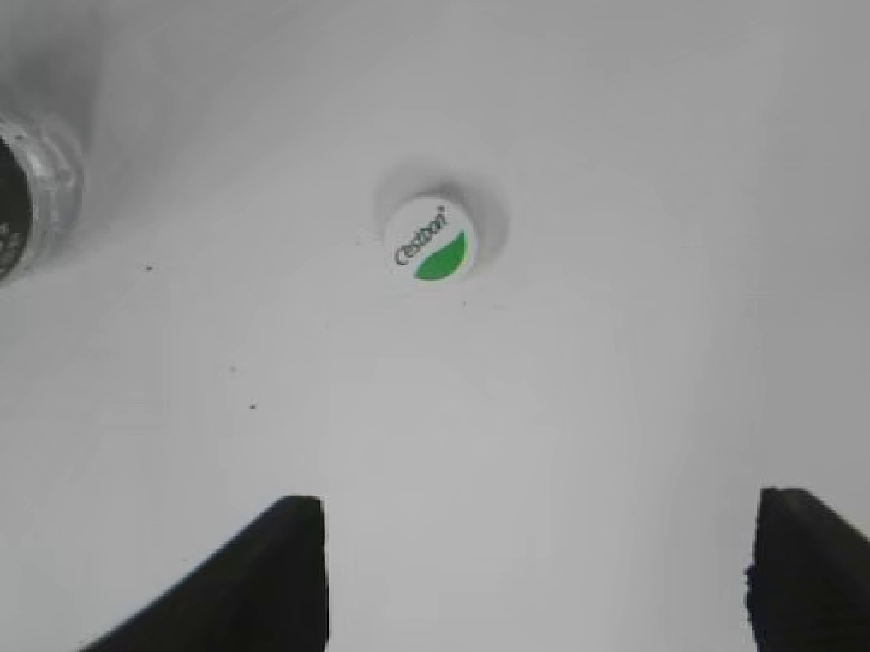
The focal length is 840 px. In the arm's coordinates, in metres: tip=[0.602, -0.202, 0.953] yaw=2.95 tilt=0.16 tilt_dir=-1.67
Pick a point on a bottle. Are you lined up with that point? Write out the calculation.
Bottle: pixel (40, 146)
Spot straight below the gripper: (541, 322)
Error right in the image: about -0.150 m
Error up in the image: about 0.057 m
Image right, in the arm's axes = (cos(yaw), sin(yaw)) = (cos(2.95), sin(2.95)) = (-0.982, 0.190)
Image up, in the arm's axes = (-sin(yaw), cos(yaw)) = (-0.190, -0.982)
Move = error right * image right + error up * image up = -0.150 * (-0.982, 0.190) + 0.057 * (-0.190, -0.982) = (0.136, -0.084) m
Goal = tip + move = (0.602, -0.202) + (0.136, -0.084) = (0.738, -0.286) m
Length of the move = sqrt(0.136^2 + (-0.084)^2) = 0.160 m
Lined up (within 0.02 m)? 0.160 >= 0.02, so no
